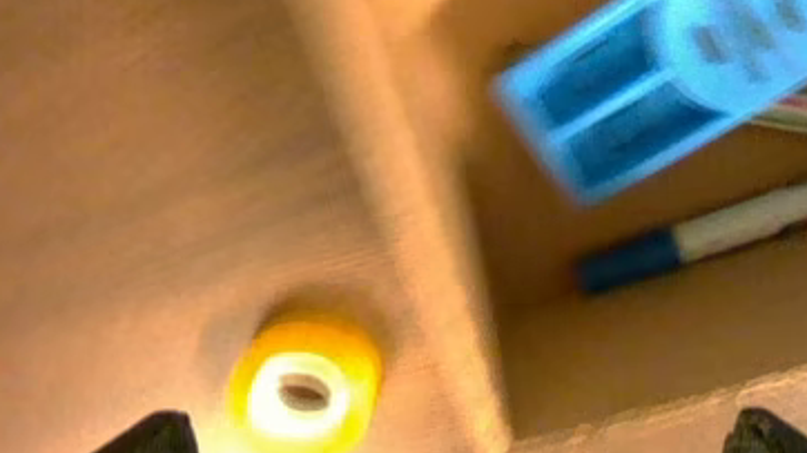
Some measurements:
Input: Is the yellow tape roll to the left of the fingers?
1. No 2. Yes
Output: 2
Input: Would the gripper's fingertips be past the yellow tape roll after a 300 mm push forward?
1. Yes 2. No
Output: 1
